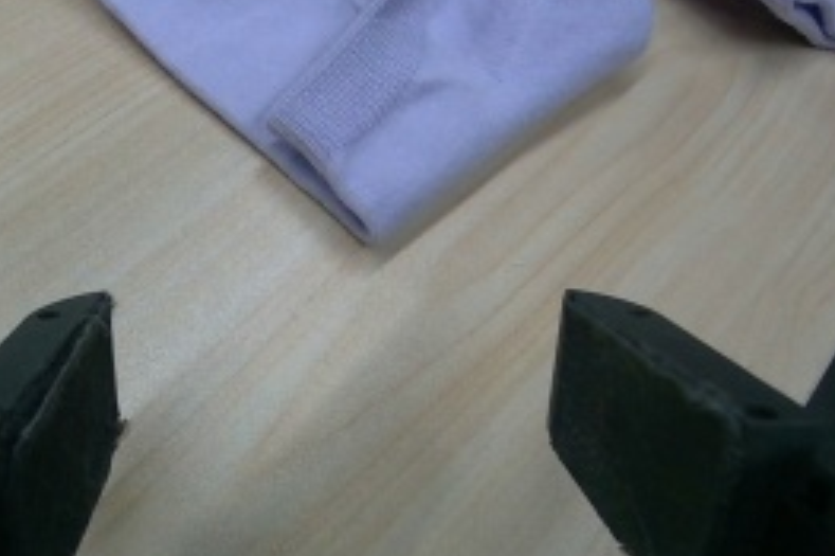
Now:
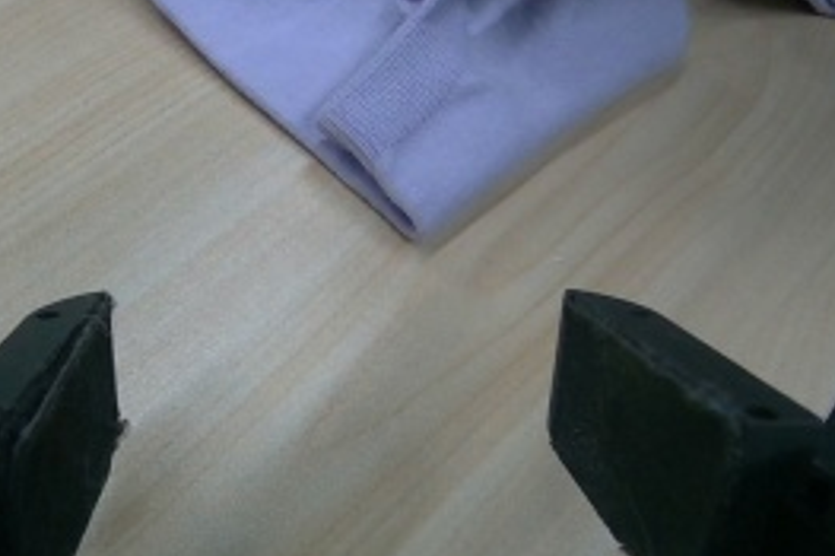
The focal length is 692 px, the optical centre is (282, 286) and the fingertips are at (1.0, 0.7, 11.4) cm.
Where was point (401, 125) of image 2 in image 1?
[354, 125]
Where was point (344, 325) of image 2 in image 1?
[296, 334]
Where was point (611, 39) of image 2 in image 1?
[572, 31]
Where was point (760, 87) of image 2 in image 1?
[728, 82]
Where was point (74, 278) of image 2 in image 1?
[14, 289]
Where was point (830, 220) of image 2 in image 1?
[799, 216]
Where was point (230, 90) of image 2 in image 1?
[180, 90]
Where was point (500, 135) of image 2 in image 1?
[455, 134]
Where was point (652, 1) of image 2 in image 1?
out of view
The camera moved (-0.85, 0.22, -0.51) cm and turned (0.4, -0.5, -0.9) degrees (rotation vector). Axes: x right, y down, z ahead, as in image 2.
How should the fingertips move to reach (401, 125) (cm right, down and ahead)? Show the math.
In image 1: (354, 125)
Lens distortion: small
Without the rotation = (354, 125) rotated by (-0.4, 0.5, 0.9) degrees = (362, 131)
Disparity in x = 362 − 401 = -39 px
Pixels from centre = 362 − 282 = 80 px
Depth = (focal length × move right − pixels from centre × move ahead) / disparity = (692 × (-0.85) − 80 × (-0.51)) / (-39) = (-588.2 − (-40.8)) / (-39) = -547.4 / (-39) = 14.0 cm
Right of the camera = (x − centre x) × depth / focal length = (401 − 282) × 14.0 / 692 = 2.4 cm
Down from the camera = (y − centre y) × depth / focal length = (125 − 286) × 14.0 / 692 = -3.3 cm
From the fingertips = (right, down, depth) − fingertips = (2.4, -3.3, 14.0) − (1.0, 0.7, 11.4) = (1.4, -4.0, 2.6) cm
Between the fingers? no
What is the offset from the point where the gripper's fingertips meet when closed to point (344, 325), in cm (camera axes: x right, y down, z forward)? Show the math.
In image 1: (296, 334)
Lens distortion: small
Without the rotation = (296, 334) rotated by (-0.4, 0.5, 0.9) degrees = (301, 339)
Disparity in x = 301 − 344 = -43 px
Pixels from centre = 301 − 282 = 19 px
Depth = (focal length × move right − pixels from centre × move ahead) / disparity = (692 × (-0.85) − 19 × (-0.51)) / (-43) = (-588.2 − (-9.69)) / (-43) = -578.51 / (-43) = 13.5 cm
Right of the camera = (x − centre x) × depth / focal length = (344 − 282) × 13.5 / 692 = 1.2 cm
Down from the camera = (y − centre y) × depth / focal length = (325 − 286) × 13.5 / 692 = 0.8 cm
From the fingertips = (right, down, depth) − fingertips = (1.2, 0.8, 13.5) − (1.0, 0.7, 11.4) = (0.2, 0.1, 2.1) cm
Between the fingers? no
